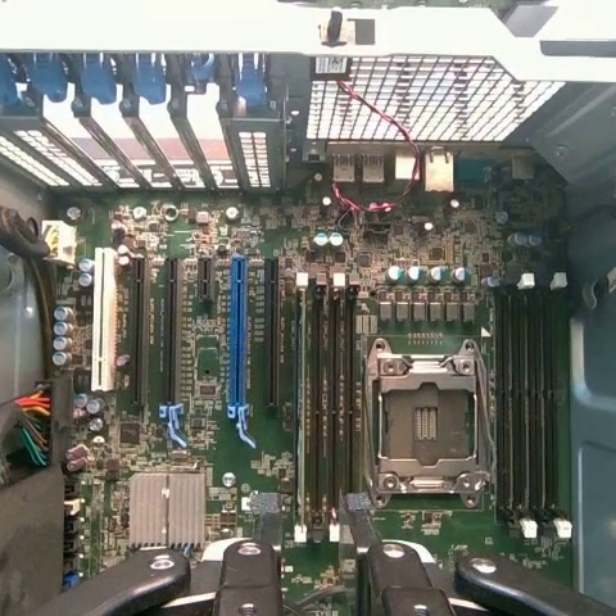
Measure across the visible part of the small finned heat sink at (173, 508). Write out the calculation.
Physical size ≈ 4.5 cm
Edges: (130, 508), (205, 508)
Size in the image = 205 - 130 = 75 px
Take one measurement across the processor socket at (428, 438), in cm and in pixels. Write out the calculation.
Physical size ≈ 8.4 cm
Edges: (428, 354), (428, 493)
Size in the image = 493 - 354 = 139 px
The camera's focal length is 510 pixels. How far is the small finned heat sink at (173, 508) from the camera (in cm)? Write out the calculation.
Depth = focal length × physical size / size in the image = 510 × 4.5 / 75 = 30.6 cm
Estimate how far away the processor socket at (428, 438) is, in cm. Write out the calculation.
Depth = focal length × physical size / size in the image = 510 × 8.4 / 139 = 30.8 cm
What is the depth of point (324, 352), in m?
0.313
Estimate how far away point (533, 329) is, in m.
0.315
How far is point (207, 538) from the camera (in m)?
0.308
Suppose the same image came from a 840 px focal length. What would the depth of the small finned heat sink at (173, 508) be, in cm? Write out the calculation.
Depth = focal length × physical size / size in the image = 840 × 4.5 / 75 = 50.4 cm
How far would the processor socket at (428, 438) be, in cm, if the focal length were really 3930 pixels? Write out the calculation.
Depth = focal length × physical size / size in the image = 3930 × 8.4 / 139 = 237.5 cm
